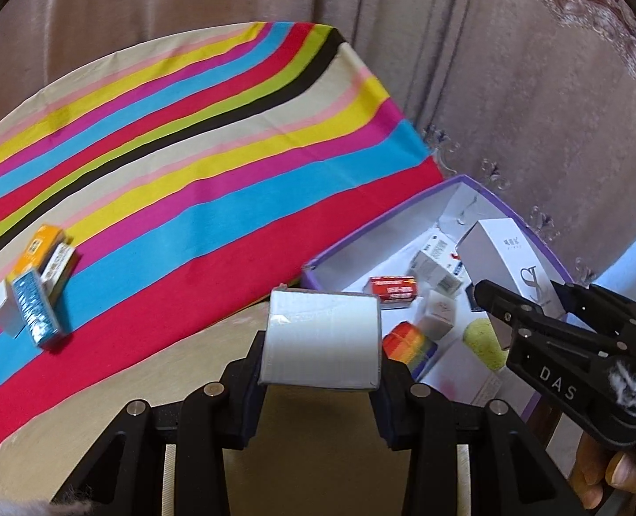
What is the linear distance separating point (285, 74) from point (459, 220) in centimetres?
41.0

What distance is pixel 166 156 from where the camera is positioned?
0.319 metres

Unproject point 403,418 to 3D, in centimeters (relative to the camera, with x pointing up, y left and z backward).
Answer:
(-4.7, -2.5, -6.7)

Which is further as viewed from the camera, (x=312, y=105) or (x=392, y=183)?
(x=312, y=105)

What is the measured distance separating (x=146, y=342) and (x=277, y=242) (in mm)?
144

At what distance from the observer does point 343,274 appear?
0.997ft

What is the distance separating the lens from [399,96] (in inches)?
33.35

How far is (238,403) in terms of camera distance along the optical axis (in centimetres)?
7.1

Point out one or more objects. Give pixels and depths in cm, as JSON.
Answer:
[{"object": "red pack", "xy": [393, 289], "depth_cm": 30.6}, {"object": "striped cloth", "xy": [232, 183], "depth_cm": 29.1}]

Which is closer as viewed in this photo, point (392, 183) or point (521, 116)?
point (392, 183)

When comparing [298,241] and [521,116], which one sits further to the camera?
[521,116]

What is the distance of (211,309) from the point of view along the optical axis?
200 mm

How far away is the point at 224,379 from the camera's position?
0.265 ft

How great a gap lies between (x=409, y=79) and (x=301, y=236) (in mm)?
908

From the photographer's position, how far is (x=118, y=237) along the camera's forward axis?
0.750 ft

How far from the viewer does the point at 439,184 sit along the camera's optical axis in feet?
1.055

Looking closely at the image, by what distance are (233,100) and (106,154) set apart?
248mm

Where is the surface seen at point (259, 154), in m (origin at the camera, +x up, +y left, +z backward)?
(0.136, 0.076, -0.333)
